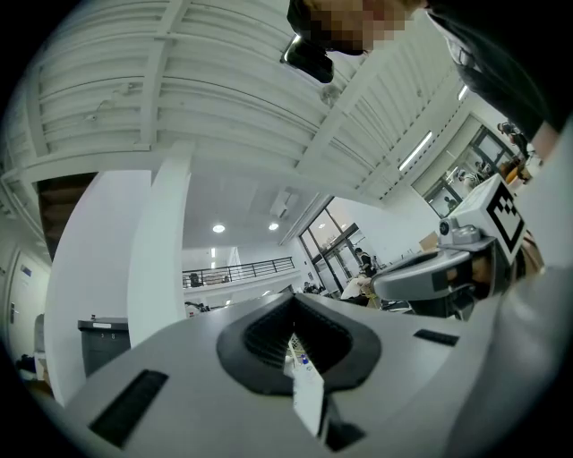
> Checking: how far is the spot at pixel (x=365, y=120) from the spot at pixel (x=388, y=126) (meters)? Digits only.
0.49
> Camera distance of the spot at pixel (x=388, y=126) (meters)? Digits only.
1.50
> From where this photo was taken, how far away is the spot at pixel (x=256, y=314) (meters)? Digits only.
0.07
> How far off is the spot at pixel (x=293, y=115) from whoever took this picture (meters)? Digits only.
1.25
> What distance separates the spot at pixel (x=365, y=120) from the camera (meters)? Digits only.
1.40
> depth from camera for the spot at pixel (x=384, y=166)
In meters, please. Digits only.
2.22
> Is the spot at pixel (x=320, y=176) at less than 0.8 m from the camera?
No.
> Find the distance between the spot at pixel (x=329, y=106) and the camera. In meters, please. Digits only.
1.20
